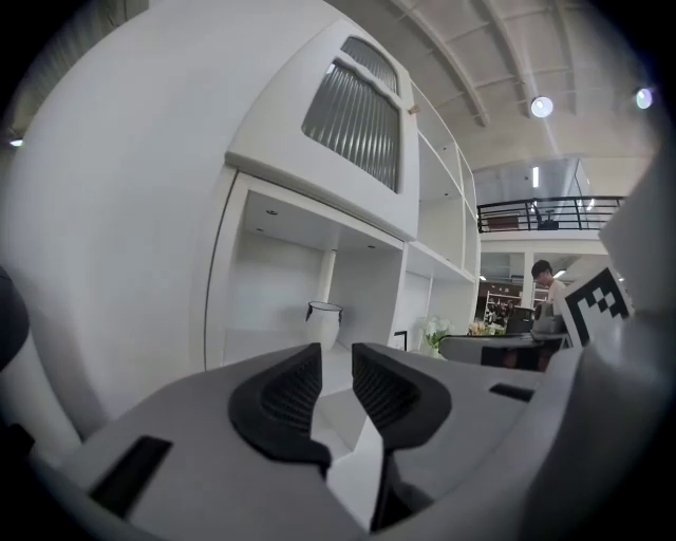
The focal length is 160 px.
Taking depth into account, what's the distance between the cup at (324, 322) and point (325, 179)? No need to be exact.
Just about 253 mm.
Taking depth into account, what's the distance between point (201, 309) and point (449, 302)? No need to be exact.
Just about 978 mm.
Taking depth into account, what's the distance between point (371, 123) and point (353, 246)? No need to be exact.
Just about 231 mm.
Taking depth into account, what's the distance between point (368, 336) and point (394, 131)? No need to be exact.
Just about 408 mm.
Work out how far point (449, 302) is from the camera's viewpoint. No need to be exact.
Roughly 750 mm from the viewpoint.
